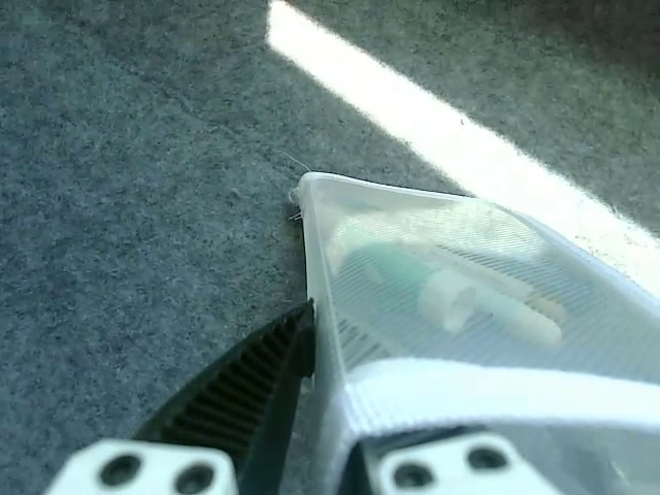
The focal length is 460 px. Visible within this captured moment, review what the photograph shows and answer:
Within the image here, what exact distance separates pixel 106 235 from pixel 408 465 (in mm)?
249

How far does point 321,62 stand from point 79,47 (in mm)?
156

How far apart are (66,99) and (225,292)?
160 mm

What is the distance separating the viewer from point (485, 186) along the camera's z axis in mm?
290

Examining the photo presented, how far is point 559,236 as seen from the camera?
0.278 m

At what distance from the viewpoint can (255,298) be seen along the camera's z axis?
0.880ft

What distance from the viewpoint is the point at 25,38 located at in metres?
0.303

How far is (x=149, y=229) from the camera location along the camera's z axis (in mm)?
276

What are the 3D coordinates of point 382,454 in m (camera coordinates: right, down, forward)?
(0.009, 0.036, 0.082)

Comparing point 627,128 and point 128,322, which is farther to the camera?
point 627,128

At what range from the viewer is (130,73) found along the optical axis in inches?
11.78

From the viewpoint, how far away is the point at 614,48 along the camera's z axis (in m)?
0.317

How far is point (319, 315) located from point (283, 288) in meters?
0.129

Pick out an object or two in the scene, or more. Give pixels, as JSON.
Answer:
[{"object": "green-capped stick", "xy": [397, 267]}]

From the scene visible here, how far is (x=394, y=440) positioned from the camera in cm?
8.6

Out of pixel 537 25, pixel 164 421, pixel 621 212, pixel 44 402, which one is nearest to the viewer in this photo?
pixel 164 421

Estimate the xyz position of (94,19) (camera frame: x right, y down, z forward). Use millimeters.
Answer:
(-155, -150, 307)

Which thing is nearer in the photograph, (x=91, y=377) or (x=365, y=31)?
(x=91, y=377)
